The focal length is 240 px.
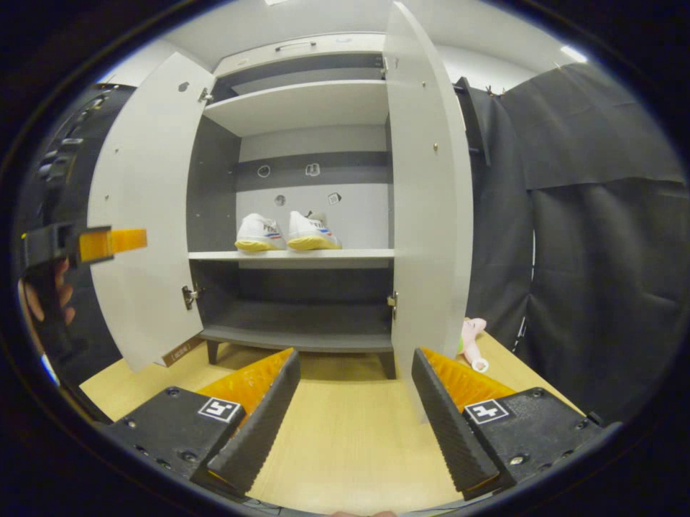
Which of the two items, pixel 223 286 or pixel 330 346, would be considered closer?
pixel 330 346

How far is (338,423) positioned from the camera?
1.063 ft

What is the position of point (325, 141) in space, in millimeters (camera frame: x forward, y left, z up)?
(662, 68, 432)

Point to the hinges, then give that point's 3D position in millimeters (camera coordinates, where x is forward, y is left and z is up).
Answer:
(392, 301), at (415, -87, -92)

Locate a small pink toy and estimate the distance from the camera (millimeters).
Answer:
[471,338], 566 millimeters

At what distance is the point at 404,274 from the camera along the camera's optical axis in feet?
1.127

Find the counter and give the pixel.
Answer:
[339,446]

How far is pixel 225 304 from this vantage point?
1.962ft

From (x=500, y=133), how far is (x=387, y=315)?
1.161 metres

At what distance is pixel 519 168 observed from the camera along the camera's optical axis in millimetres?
805

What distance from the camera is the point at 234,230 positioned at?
0.694 m

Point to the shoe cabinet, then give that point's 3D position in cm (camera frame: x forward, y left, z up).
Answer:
(296, 108), at (51.4, 14.4, 48.8)

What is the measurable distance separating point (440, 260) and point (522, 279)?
1.026m

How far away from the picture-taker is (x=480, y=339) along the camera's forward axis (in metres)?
0.629

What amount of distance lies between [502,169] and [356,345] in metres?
1.073

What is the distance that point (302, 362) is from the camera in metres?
0.534

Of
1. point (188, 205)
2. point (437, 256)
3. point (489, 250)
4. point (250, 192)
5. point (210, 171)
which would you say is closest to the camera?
point (437, 256)

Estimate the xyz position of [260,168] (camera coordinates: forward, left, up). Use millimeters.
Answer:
(688, 287, 346)

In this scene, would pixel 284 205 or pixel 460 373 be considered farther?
pixel 284 205

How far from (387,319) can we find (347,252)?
0.240 meters

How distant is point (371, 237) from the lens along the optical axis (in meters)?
0.692
